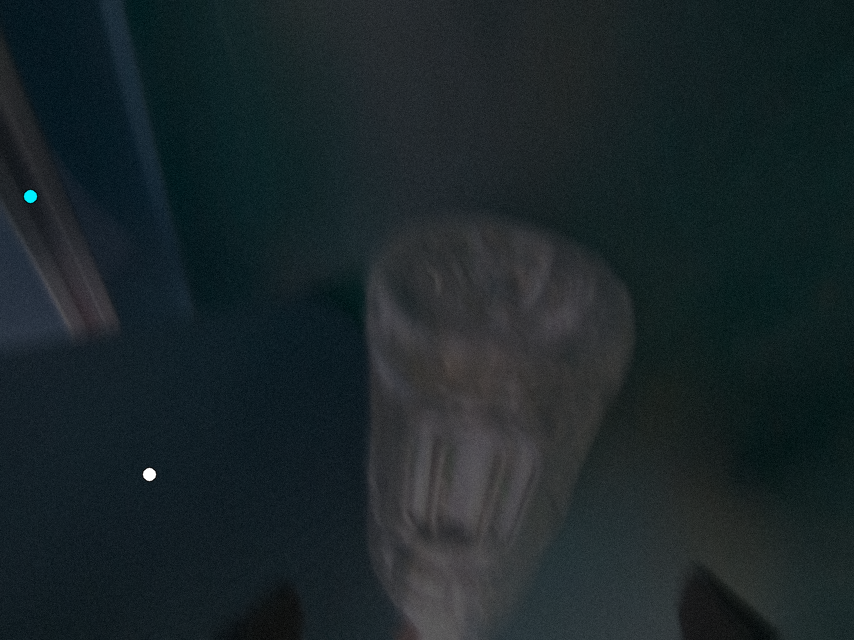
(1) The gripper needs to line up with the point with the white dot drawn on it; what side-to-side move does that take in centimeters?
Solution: left 10.9
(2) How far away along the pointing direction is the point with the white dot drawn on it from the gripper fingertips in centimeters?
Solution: 3.9
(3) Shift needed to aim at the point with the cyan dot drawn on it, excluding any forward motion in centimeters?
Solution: left 25.5 / up 7.4
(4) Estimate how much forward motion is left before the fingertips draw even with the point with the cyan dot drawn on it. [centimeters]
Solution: 18.1
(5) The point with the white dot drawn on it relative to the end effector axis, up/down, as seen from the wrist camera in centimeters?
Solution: up 0.3
